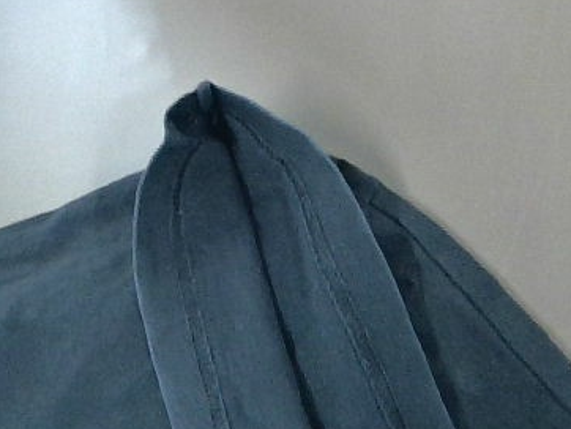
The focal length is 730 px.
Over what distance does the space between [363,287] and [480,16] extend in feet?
0.470

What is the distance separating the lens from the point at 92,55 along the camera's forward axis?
34.0 centimetres

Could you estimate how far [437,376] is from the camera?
0.248m

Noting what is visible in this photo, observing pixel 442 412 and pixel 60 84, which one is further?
pixel 60 84

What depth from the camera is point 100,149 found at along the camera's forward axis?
31.2 cm

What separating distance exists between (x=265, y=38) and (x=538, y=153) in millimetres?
128

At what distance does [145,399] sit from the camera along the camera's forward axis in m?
0.258

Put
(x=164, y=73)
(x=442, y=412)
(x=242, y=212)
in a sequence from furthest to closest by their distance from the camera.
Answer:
1. (x=164, y=73)
2. (x=242, y=212)
3. (x=442, y=412)

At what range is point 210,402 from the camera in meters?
0.246

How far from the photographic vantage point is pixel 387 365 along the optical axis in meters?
0.244

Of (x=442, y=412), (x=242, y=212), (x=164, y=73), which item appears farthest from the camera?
(x=164, y=73)

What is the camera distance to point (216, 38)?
0.336 m

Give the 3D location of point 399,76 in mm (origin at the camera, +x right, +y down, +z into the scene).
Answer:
(48, -58, 313)

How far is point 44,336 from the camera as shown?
0.271 m

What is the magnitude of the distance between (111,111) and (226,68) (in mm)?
55

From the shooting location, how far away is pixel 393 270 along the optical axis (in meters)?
0.271

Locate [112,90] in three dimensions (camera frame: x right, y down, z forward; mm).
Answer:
(-79, -57, 329)

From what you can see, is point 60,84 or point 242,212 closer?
point 242,212

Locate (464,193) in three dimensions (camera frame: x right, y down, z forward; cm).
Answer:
(6.6, -0.8, 27.7)

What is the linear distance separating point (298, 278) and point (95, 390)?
8.5 centimetres

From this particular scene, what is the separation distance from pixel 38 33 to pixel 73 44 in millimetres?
21

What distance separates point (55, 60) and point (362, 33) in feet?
0.470

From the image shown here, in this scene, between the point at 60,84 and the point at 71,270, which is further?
the point at 60,84
